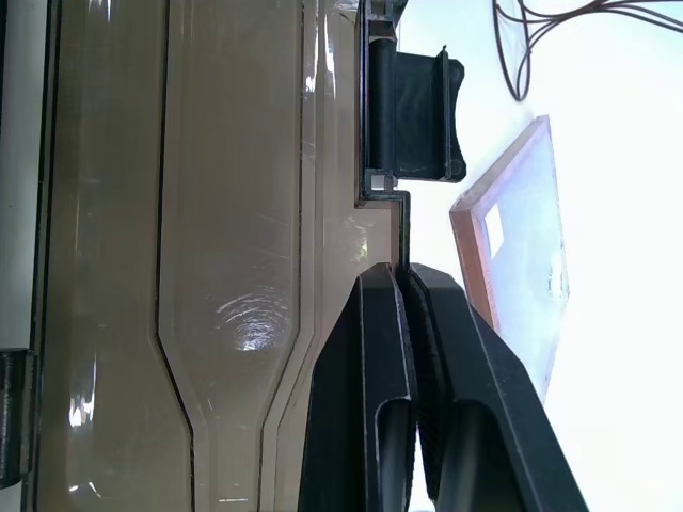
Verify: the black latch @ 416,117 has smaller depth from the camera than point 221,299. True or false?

True

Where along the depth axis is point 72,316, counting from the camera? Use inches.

Around 4.2in

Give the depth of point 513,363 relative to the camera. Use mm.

Around 65mm

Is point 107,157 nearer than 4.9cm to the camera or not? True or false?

False

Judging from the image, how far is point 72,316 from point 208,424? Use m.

Around 0.050m

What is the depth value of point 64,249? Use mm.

Around 107mm

